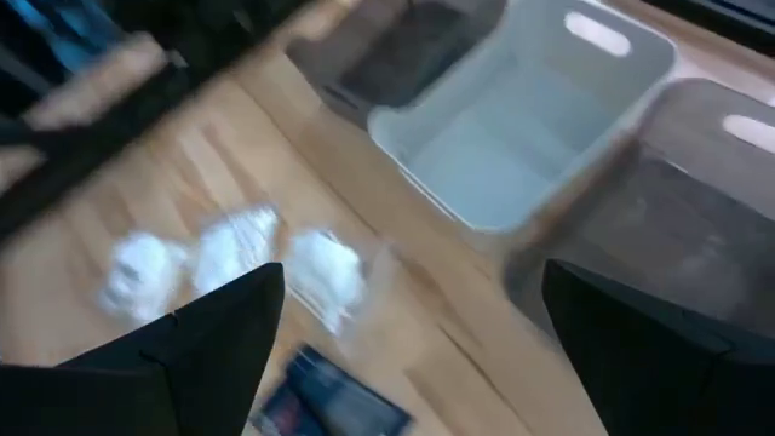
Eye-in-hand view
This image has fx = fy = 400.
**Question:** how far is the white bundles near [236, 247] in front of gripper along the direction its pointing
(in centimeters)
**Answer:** 23.1

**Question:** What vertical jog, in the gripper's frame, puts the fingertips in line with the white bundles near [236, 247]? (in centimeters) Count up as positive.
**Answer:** -9.8

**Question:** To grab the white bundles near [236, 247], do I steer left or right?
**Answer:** left

